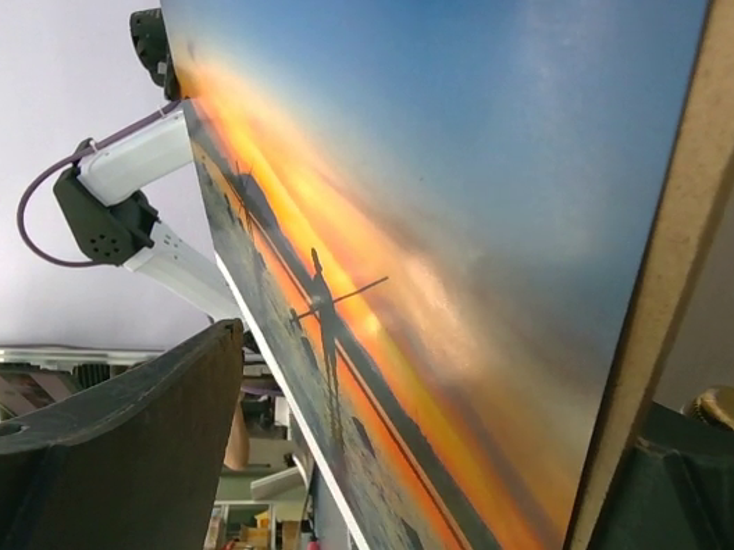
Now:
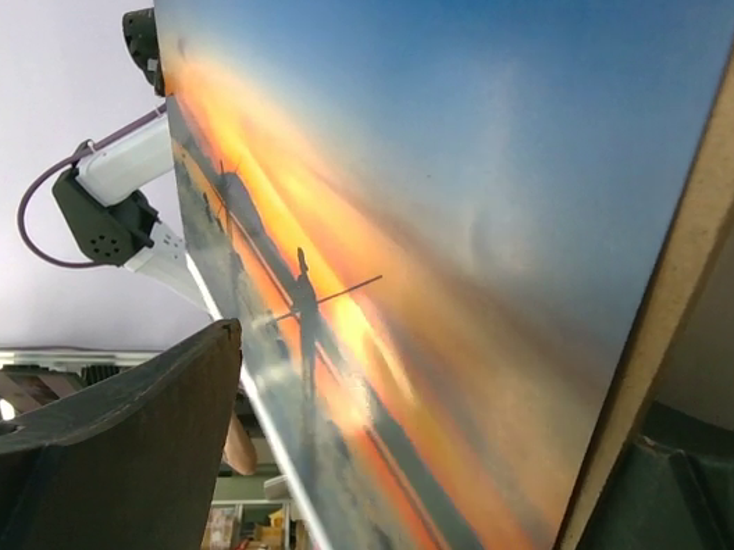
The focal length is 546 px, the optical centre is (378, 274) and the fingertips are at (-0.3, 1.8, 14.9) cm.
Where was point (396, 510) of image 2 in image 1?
[420, 505]
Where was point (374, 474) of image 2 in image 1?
[397, 470]
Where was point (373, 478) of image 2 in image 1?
[397, 473]
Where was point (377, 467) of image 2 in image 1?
[399, 463]
